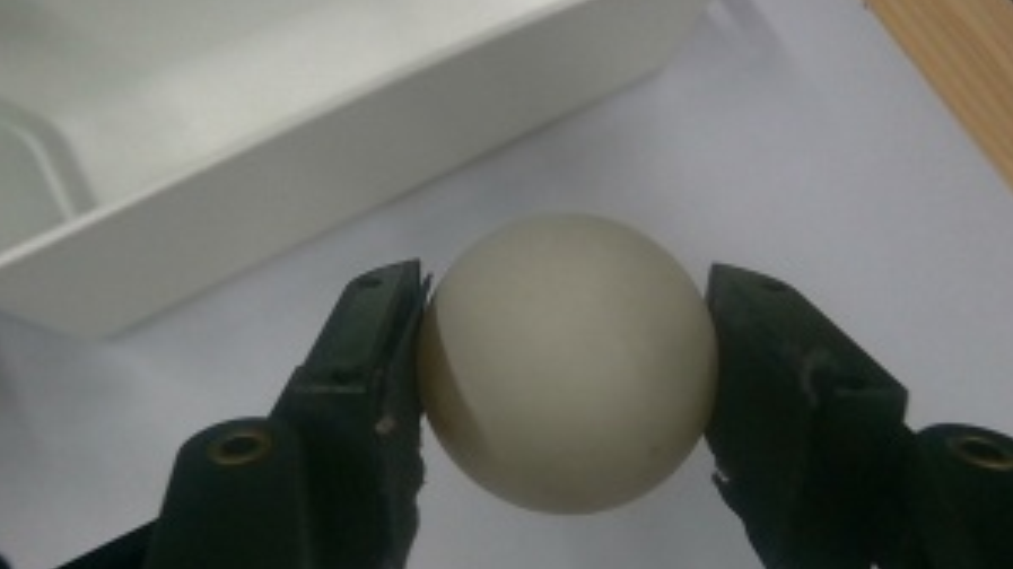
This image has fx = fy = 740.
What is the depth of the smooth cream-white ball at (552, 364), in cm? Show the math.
True span ≈ 3.7 cm
Edges: (421, 364), (713, 364)
Span in the image = 713 − 421 = 292 px
Distance = focal length × true span ÷ span in the image = 740 × 3.7 ÷ 292 = 9.4 cm
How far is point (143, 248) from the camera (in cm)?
20.4
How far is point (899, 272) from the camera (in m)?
0.306
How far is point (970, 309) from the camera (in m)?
0.305
